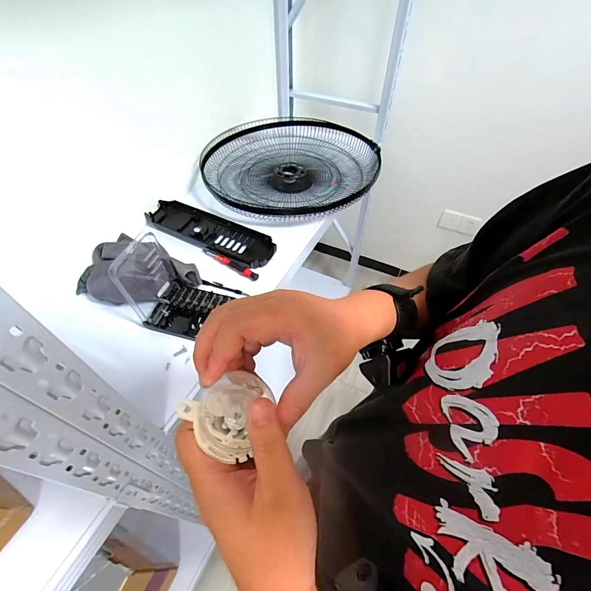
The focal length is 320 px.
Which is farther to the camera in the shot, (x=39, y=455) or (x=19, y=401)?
(x=39, y=455)

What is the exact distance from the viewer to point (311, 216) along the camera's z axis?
2.582 feet

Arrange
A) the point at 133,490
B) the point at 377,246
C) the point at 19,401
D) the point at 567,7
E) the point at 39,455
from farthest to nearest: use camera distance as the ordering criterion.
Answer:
the point at 377,246 > the point at 567,7 > the point at 133,490 > the point at 39,455 > the point at 19,401

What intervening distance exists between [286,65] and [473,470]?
1.209 m

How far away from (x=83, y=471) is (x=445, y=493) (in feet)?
1.272

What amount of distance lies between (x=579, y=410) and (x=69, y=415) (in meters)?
0.414

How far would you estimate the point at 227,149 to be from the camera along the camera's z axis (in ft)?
3.122

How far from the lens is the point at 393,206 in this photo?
5.075ft

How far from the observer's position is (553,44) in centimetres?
103.3

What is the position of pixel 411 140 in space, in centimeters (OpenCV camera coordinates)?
(45.3, -60.2, 123.2)

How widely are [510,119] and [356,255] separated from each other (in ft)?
2.618

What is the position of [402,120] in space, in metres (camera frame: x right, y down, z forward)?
(0.386, -0.628, 1.135)

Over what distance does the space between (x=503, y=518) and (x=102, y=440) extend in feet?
1.325

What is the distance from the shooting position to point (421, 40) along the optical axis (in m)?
0.907

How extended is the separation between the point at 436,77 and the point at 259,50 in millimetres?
583

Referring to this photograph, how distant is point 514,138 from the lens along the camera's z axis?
4.204ft

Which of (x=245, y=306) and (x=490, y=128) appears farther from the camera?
(x=490, y=128)

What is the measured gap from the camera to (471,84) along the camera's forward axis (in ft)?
3.479

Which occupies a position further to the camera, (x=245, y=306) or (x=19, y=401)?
(x=19, y=401)

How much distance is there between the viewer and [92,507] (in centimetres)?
46.1

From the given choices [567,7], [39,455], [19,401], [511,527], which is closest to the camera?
[511,527]

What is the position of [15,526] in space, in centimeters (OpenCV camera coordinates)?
(-36.0, 29.6, 40.6)

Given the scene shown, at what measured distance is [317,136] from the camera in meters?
1.043
